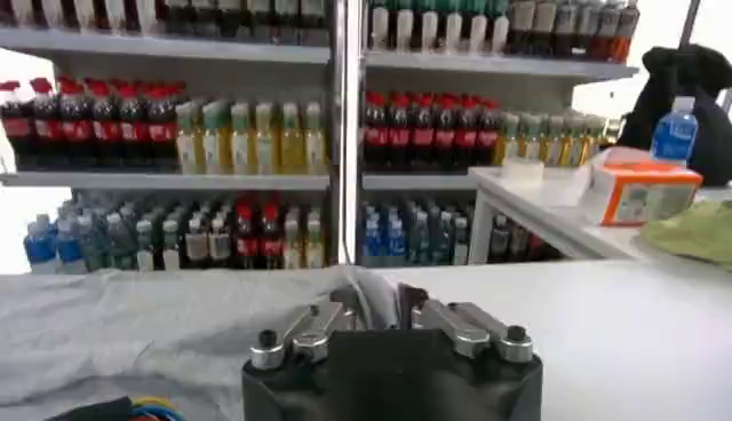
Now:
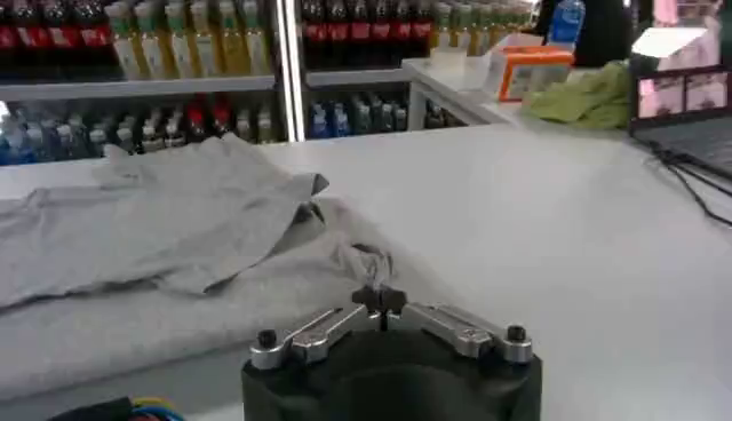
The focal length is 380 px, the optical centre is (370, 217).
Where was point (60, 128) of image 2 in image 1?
[110, 217]
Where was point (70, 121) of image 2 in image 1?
[121, 210]
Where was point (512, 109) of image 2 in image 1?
[626, 237]
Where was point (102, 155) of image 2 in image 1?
[143, 246]
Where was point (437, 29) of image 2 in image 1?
[504, 138]
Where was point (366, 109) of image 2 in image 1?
[424, 216]
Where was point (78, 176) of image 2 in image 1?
[68, 305]
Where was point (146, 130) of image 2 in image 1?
[193, 223]
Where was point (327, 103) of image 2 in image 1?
[381, 207]
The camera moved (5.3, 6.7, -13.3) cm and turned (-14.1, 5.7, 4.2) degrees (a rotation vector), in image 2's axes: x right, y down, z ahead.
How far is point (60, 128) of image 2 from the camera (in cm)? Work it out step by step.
In image 1: (110, 217)
Lens distortion: small
Corrected for the turn = (110, 217) rotated by (14.1, -5.7, -4.2) degrees = (39, 141)
Disparity in x = 39 - 60 = -21 px
Pixels from centre = 39 - 370 = -331 px
Depth = (focal length * move right - pixels from centre * move ahead) / disparity = (380 * 5.3 - (-331) * (-13.3)) / (-21) = (2014 - 4402.3) / (-21) = -2388.3 / (-21) = 113.7 cm
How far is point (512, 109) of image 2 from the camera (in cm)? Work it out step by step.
In image 1: (626, 237)
Lens distortion: small
Corrected for the turn = (626, 237) rotated by (14.1, -5.7, -4.2) degrees = (577, 127)
Disparity in x = 577 - 512 = 65 px
Pixels from centre = 577 - 370 = 207 px
Depth = (focal length * move right - pixels from centre * move ahead) / disparity = (380 * 5.3 - 207 * (-13.3)) / 65 = (2014 - (-2753.1)) / 65 = 4767.1 / 65 = 73.3 cm
